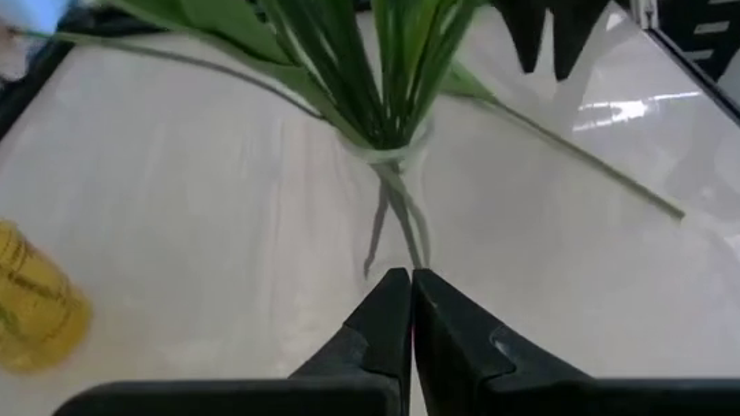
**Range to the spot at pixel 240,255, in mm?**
That's 352 millimetres.

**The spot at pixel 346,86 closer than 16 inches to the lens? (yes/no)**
yes

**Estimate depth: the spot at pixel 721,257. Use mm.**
Looks like 323 millimetres.

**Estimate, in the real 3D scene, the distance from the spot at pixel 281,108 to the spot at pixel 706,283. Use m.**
Straight line: 0.409 metres.

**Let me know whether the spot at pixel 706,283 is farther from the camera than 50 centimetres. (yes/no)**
no

